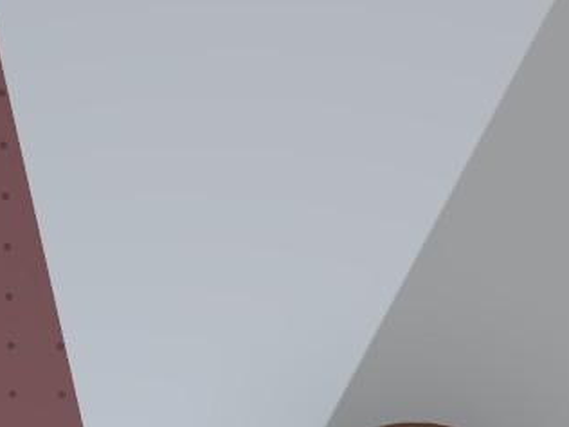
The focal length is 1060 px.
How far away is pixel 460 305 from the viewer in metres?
0.279

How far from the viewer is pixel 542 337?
0.278m

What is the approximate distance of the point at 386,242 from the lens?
278mm

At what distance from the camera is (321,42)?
0.899 ft
